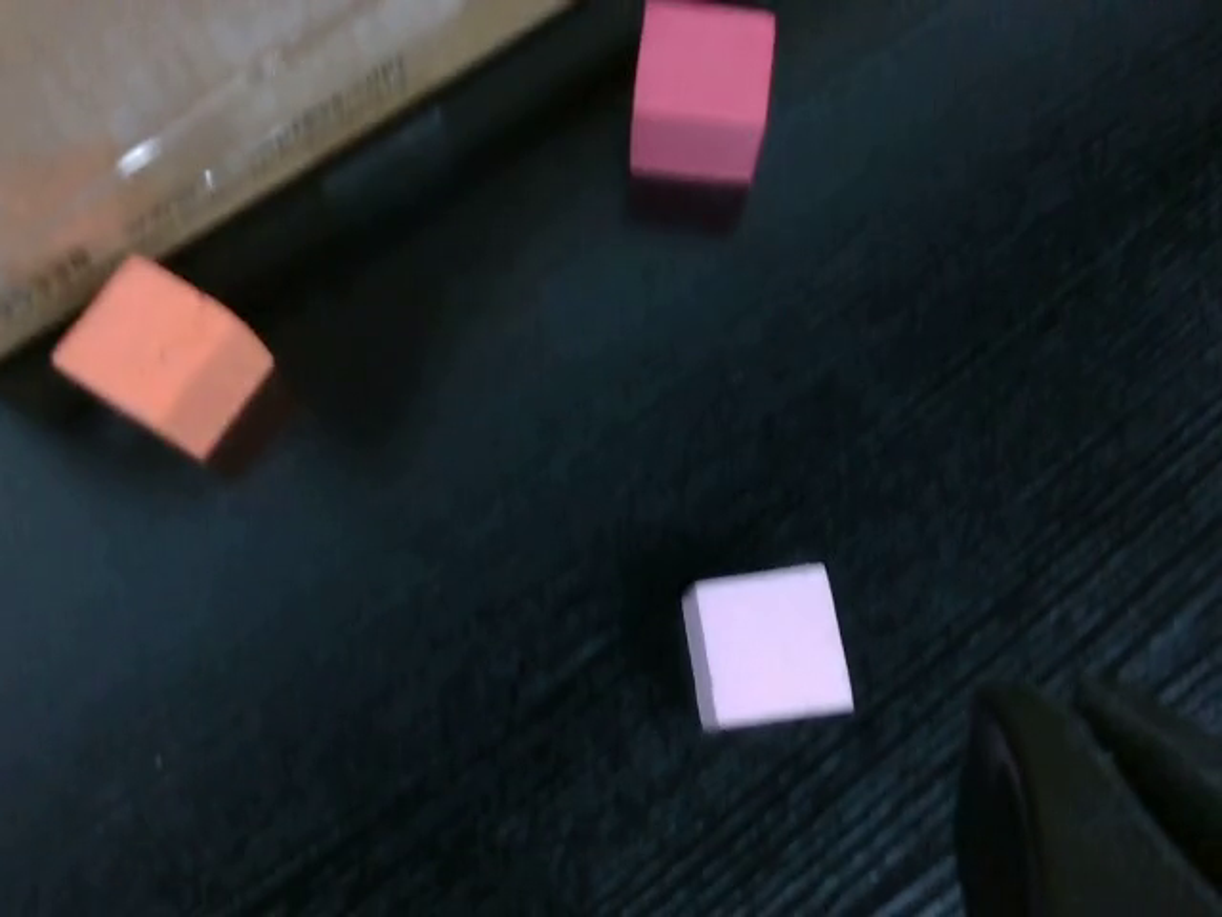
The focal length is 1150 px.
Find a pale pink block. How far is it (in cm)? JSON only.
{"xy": [768, 646], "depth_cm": 29.0}
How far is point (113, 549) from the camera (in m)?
0.332
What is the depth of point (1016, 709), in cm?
10.3
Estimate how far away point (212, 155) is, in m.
0.321
